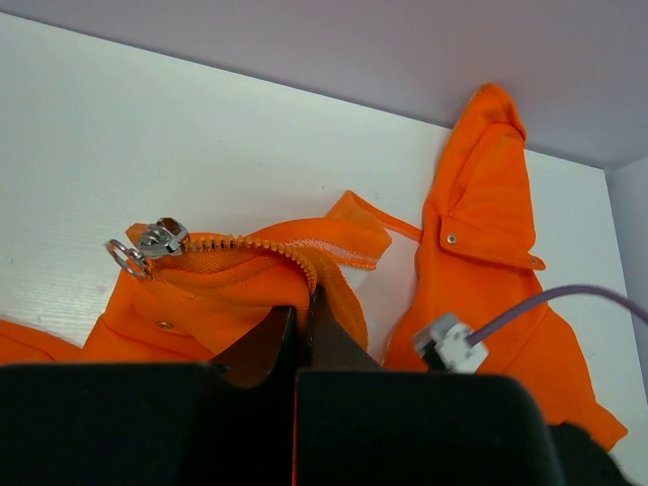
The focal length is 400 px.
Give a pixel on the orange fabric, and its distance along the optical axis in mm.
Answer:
(253, 289), 129 mm

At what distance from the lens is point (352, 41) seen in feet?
1.530

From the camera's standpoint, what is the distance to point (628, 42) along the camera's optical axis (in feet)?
1.521

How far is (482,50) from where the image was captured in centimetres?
47.7

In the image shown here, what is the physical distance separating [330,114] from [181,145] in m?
0.212

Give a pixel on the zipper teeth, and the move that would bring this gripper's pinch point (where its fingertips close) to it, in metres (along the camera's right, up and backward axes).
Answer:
(259, 246), offset (-0.014, 0.017, 0.023)

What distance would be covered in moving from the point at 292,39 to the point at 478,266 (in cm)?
38.5

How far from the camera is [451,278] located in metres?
0.540

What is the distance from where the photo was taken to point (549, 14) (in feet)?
1.398

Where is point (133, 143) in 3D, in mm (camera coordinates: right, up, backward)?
(-221, 120, -460)

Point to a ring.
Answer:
(112, 245)

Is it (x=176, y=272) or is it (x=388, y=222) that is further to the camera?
(x=388, y=222)

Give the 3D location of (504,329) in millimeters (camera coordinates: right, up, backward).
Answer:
(251, -116, -544)

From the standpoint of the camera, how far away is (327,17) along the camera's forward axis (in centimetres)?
43.3

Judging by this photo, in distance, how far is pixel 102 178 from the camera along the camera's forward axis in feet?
1.446

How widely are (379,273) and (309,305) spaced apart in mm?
424

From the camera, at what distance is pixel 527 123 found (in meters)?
0.632

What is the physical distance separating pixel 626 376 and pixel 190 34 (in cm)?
84.4

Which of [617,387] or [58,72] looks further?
[617,387]

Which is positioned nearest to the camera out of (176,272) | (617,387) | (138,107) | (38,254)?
(176,272)
